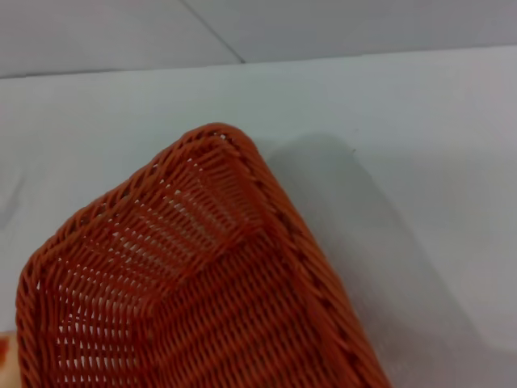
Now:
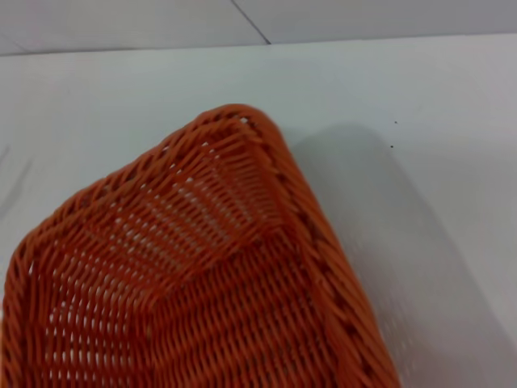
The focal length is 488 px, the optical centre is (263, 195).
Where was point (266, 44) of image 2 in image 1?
[240, 63]
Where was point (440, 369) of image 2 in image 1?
[407, 339]
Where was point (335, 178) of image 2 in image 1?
[309, 180]
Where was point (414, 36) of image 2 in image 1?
[370, 52]
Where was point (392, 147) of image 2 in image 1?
[355, 151]
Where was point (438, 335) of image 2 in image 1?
[403, 310]
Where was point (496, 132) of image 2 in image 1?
[443, 133]
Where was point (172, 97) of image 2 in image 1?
[156, 115]
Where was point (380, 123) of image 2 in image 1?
[345, 129]
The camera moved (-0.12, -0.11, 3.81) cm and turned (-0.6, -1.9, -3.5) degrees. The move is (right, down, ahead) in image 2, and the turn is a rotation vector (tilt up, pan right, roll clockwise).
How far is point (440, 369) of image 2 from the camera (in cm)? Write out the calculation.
Match in image 1: (407, 339)
Lens distortion: small
With the camera's turn undone = (407, 339) rotated by (0.6, 1.9, 3.5) degrees = (415, 344)
Disparity in x = 415 - 440 = -25 px
Pixels from centre = 415 - 263 = 152 px
Depth = (focal length · move right - pixels from centre · move ahead) / disparity = (488 · (-0.12) - 152 · 3.81) / (-25) = (-58.56 - 579.12) / (-25) = -637.68 / (-25) = 25.5 cm
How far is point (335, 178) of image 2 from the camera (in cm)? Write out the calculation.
Match in image 1: (309, 180)
Lens distortion: small
With the camera's turn undone = (309, 180) rotated by (0.6, 1.9, 3.5) degrees = (326, 178)
Disparity in x = 326 - 335 = -9 px, too small to triangulate
Depth ≈ 32.2 cm
